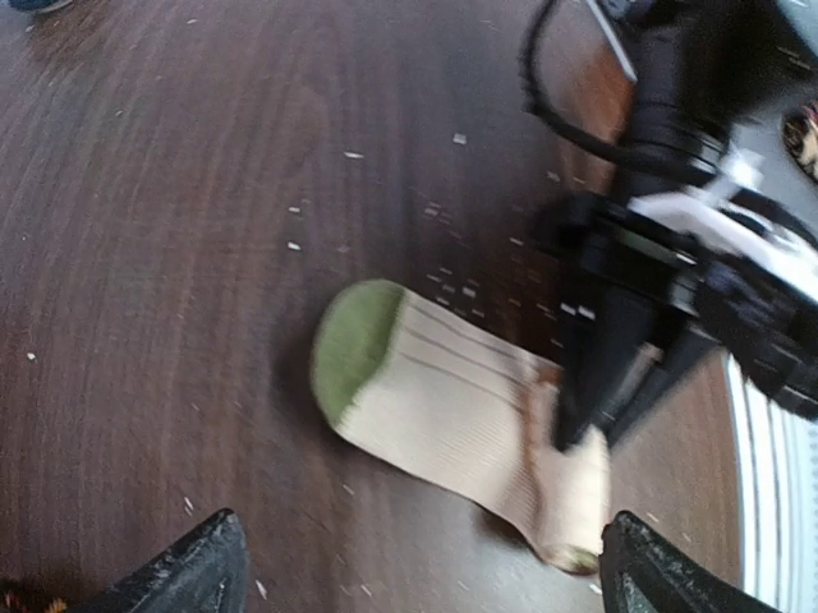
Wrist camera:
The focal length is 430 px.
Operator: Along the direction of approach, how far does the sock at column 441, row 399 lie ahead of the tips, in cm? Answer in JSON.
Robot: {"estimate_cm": 9.6}
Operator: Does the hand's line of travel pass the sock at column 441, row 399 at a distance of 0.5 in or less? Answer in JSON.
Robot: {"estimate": false}
